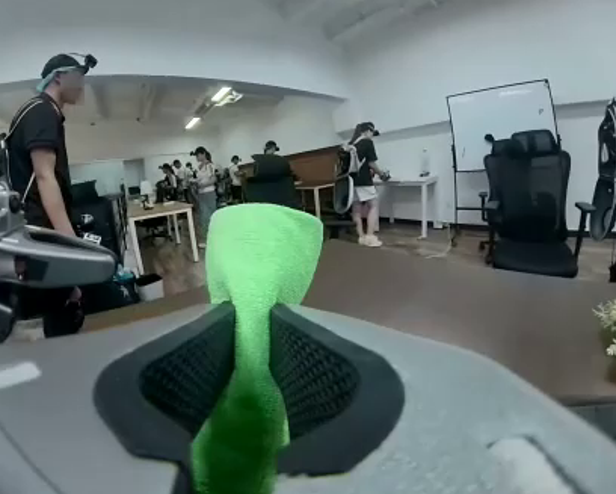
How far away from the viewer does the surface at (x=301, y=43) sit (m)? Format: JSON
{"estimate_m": 2.40}
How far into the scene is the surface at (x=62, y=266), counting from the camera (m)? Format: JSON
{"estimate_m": 0.12}
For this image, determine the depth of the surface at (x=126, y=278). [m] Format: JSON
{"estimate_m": 1.51}
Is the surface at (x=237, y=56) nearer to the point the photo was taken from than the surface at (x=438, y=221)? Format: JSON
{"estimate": true}
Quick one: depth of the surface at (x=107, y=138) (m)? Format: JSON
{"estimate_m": 3.41}
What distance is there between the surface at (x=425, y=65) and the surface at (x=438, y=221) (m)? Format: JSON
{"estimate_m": 2.13}
